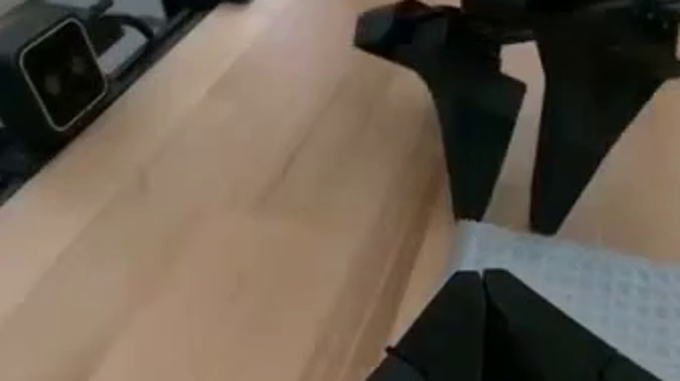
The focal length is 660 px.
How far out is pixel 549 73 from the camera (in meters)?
0.226

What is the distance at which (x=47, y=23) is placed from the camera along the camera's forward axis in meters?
0.312

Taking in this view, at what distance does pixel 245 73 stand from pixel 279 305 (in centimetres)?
16.7

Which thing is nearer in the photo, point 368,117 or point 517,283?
point 517,283

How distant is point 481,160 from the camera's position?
26.8 cm

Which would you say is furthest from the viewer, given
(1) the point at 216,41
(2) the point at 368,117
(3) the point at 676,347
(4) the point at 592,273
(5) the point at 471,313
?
(1) the point at 216,41

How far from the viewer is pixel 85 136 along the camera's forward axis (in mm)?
336

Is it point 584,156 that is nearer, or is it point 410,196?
point 584,156

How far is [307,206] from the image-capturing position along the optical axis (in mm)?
285

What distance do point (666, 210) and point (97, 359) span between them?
0.228 metres

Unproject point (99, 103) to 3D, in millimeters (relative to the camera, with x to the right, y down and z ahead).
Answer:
(-119, -44, 345)

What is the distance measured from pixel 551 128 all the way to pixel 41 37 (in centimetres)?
22.6

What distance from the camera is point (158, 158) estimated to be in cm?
31.9

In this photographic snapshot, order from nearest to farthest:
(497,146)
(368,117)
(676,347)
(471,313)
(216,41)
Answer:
(471,313) → (676,347) → (497,146) → (368,117) → (216,41)

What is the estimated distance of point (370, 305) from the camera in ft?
0.796

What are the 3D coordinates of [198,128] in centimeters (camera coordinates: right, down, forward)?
(-6.9, -3.1, 33.5)

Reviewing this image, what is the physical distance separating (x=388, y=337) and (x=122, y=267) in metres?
0.110

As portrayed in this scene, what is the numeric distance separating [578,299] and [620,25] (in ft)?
0.326

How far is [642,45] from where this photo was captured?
8.61 inches

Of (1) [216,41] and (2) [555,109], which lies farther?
(1) [216,41]

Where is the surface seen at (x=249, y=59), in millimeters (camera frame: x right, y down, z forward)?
(-51, -75, 382)

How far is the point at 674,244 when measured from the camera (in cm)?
25.1

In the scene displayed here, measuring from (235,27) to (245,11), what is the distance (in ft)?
0.072
